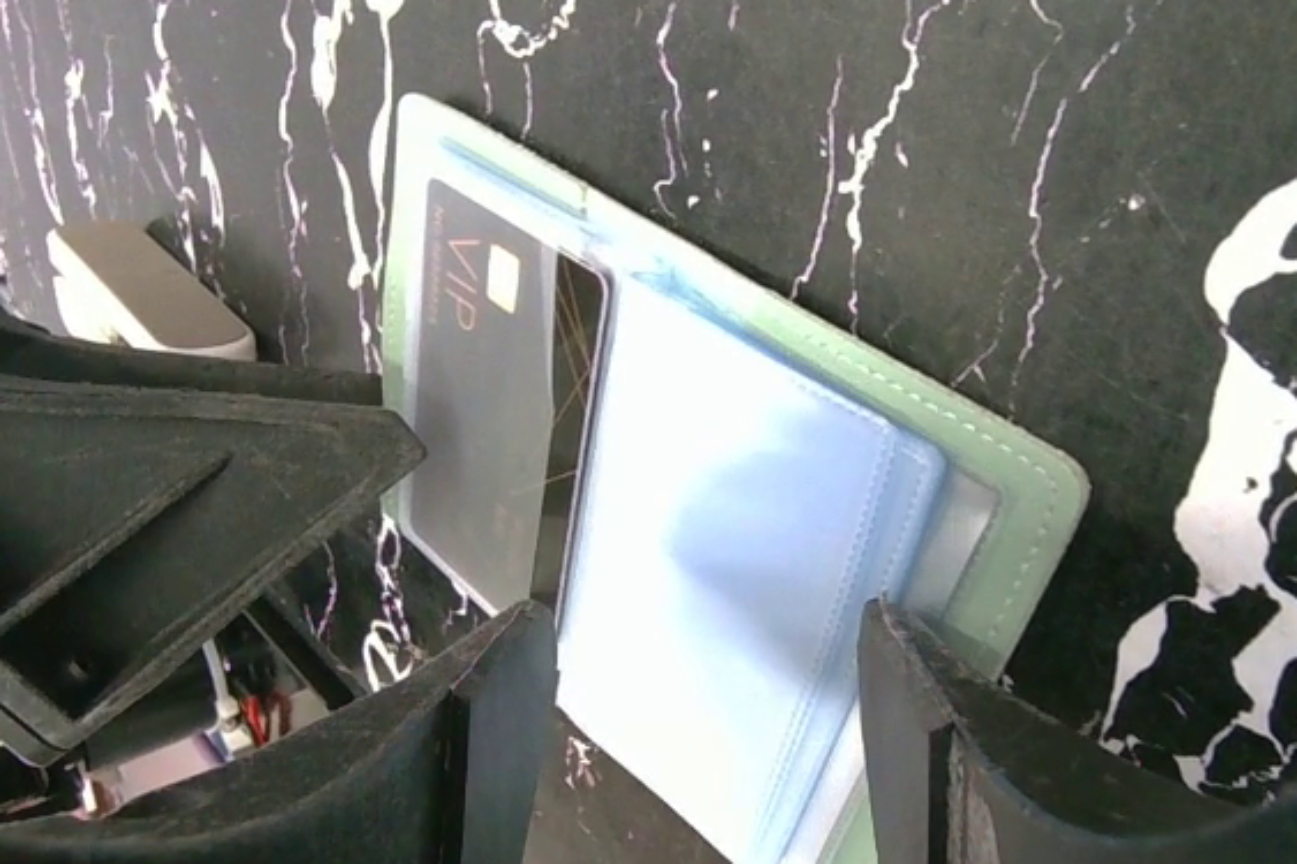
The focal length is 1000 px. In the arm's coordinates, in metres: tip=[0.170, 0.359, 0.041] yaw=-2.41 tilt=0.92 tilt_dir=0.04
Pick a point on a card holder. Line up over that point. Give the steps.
Card holder: at (761, 489)
Where the gripper would land: (790, 585)
Offset right in the picture: about -0.006 m
Offset up in the picture: about 0.015 m
Picture right, in the arm's axes = (cos(yaw), sin(yaw)) = (cos(-2.41), sin(-2.41)) = (-0.744, -0.668)
Picture up, in the arm's axes = (-sin(yaw), cos(yaw)) = (0.668, -0.744)
Move = offset right * picture right + offset up * picture up = -0.006 * (-0.744, -0.668) + 0.015 * (0.668, -0.744) = (0.014, -0.007) m
Target = tip + move = (0.170, 0.359) + (0.014, -0.007) = (0.184, 0.352) m
Length of the move = sqrt(0.014^2 + (-0.007)^2) = 0.016 m
Already lined up (within 0.02 m)? 0.016 < 0.02, so yes
